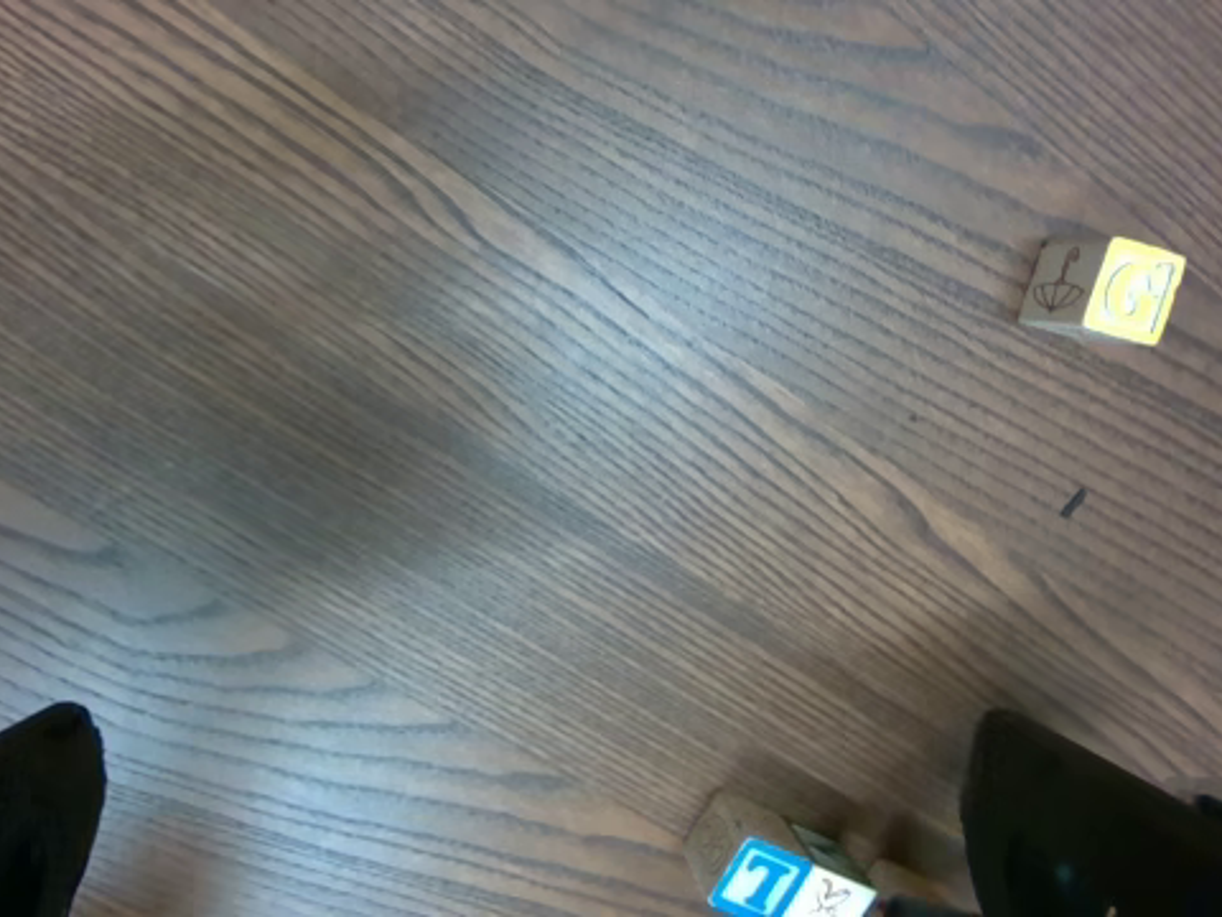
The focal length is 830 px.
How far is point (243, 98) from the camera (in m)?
0.25
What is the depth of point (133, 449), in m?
0.27
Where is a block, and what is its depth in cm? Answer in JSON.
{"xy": [1098, 296], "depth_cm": 26.7}
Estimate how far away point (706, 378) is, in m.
0.29
